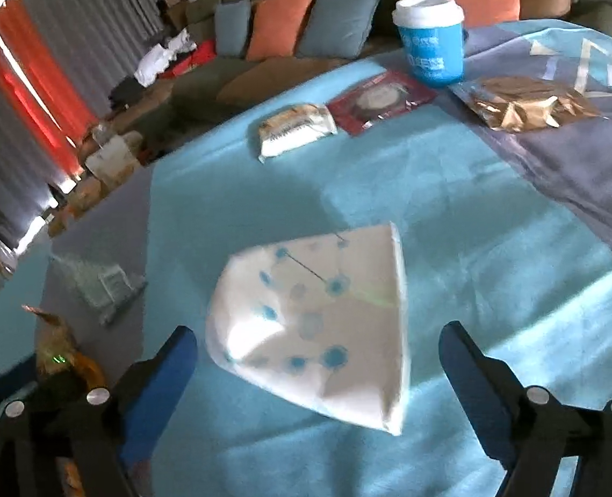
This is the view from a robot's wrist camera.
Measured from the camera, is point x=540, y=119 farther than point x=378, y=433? Yes.
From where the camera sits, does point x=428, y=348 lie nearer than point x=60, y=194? Yes.
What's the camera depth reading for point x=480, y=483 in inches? 3.2 inches.
